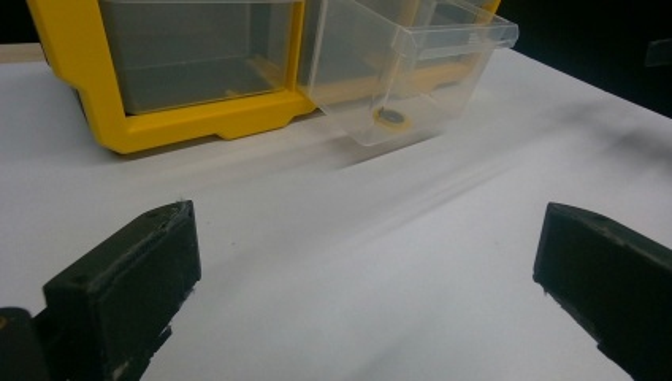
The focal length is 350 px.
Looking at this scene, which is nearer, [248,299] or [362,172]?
[248,299]

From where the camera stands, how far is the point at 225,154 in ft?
0.79

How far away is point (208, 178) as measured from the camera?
0.22 metres

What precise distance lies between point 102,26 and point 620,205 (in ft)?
1.26

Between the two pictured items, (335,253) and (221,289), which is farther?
(335,253)

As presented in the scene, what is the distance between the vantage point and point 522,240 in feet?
0.76

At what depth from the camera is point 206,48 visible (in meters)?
0.21

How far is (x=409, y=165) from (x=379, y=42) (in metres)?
0.10

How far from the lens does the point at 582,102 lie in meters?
0.45

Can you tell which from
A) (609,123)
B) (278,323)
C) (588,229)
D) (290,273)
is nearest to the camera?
(588,229)

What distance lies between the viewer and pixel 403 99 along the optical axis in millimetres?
230

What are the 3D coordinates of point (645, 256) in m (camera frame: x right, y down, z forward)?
(0.056, 0.012, 0.062)

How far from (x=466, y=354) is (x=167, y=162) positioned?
207 millimetres

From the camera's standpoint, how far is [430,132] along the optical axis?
1.040 feet

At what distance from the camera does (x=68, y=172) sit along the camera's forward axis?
7.97 inches

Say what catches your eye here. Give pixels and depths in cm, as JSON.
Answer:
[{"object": "open drawer", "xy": [397, 72], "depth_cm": 20.5}]

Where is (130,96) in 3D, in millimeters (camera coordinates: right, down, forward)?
(-123, -57, 204)

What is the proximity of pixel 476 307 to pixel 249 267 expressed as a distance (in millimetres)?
123
